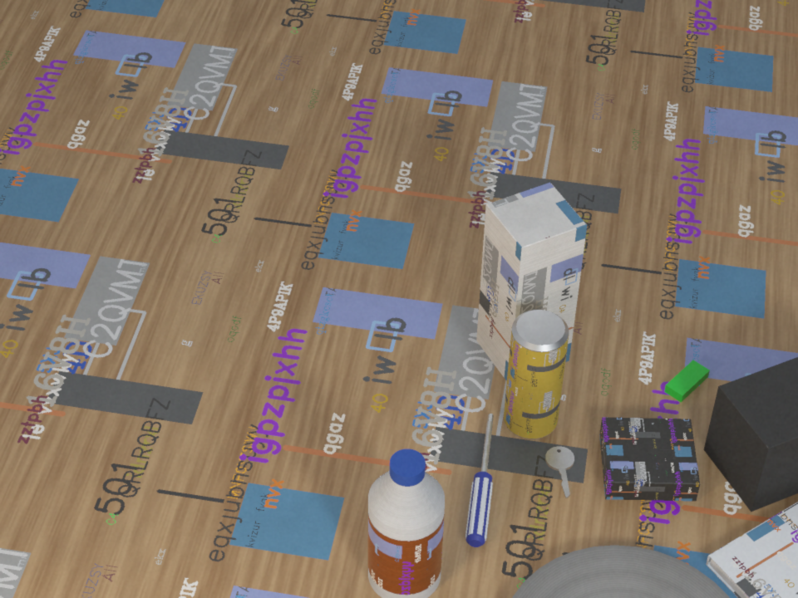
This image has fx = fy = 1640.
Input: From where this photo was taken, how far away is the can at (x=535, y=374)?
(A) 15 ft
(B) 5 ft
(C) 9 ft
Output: (B)
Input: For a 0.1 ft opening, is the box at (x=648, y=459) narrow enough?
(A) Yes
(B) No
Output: (B)
